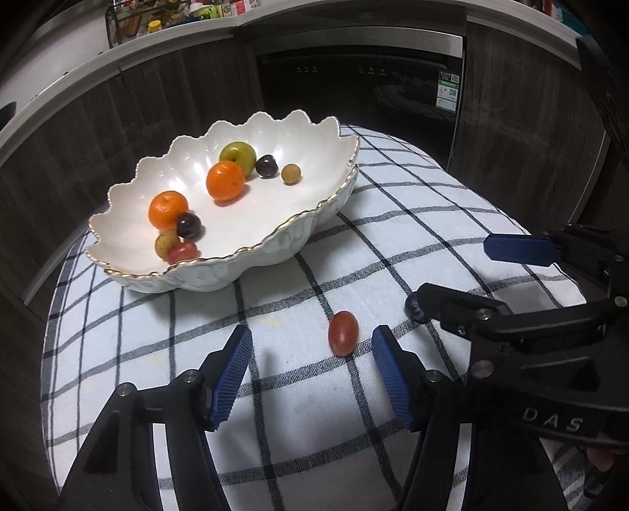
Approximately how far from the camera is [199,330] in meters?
0.162

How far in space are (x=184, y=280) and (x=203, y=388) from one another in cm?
7.1

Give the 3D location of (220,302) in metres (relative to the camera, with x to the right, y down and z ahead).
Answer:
(-0.071, 0.027, 0.177)

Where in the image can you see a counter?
[117,51]

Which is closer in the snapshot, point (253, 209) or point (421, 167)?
point (253, 209)

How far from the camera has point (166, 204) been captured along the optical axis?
8.16 inches

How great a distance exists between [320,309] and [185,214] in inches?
6.17

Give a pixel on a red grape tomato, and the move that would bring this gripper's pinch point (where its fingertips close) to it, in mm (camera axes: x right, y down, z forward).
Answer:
(343,333), offset (19, 4, 7)

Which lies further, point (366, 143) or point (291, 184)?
point (366, 143)

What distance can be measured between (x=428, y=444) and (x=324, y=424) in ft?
0.282

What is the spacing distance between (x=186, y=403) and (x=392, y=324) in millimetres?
131

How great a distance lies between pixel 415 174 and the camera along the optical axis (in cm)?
26.1

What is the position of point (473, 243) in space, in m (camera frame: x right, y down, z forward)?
(0.146, -0.022, 0.183)

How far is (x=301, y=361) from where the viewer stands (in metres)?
0.143

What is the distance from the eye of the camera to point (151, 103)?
16.27 inches

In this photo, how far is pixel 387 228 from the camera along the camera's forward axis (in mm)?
208

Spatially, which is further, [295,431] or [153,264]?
[153,264]

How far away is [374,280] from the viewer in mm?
176

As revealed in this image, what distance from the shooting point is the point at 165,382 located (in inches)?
5.29

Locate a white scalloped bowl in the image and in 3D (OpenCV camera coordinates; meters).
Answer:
(274, 239), at (-0.019, -0.015, 0.126)
